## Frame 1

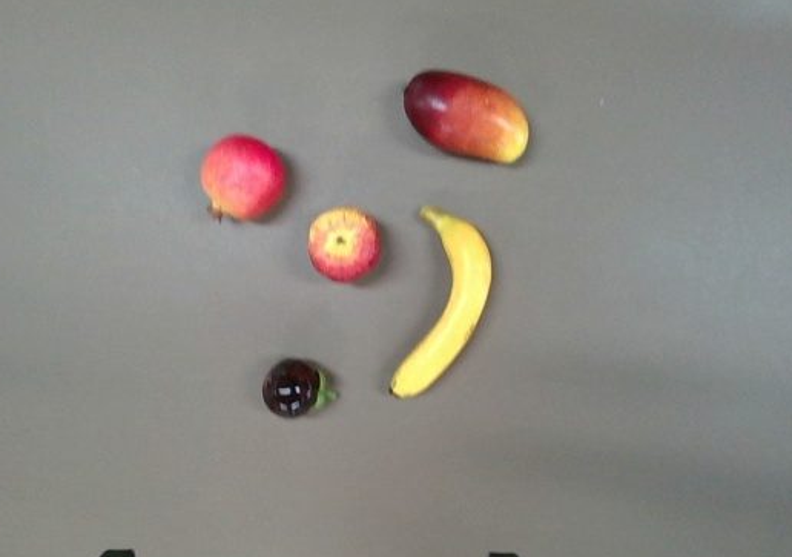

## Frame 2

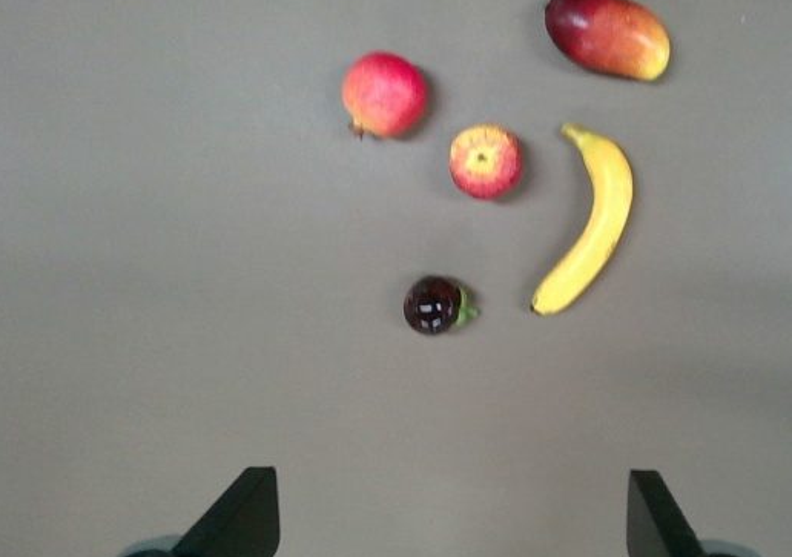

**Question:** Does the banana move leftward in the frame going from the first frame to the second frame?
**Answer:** No.

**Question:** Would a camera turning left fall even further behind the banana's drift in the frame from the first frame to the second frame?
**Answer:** Yes.

